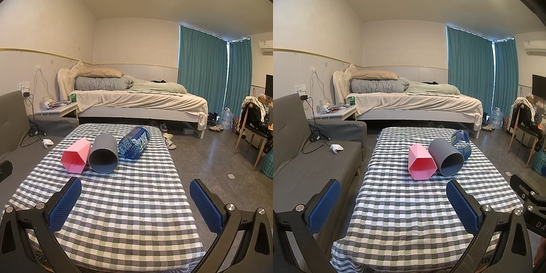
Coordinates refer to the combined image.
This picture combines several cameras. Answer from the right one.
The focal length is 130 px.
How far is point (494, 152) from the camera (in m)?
1.34
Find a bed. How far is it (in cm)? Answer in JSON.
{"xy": [408, 100], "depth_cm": 159.4}
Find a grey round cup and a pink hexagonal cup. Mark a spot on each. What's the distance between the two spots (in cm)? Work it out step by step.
Grey round cup: pixel (446, 156), depth ≈ 28.8 cm
Pink hexagonal cup: pixel (421, 162), depth ≈ 28.4 cm
Gap across the image ≈ 6.3 cm
Depth gap = 28.8 - 28.4 = 0.4 cm
Straight-line distance = sqrt(gap across the image^2 + depth gap^2) = sqrt(6.3^2 + 0.4^2) = 6.3 cm
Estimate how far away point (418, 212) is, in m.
0.21
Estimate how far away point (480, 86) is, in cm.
270.0
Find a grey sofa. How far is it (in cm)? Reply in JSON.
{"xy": [282, 157], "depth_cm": 62.7}
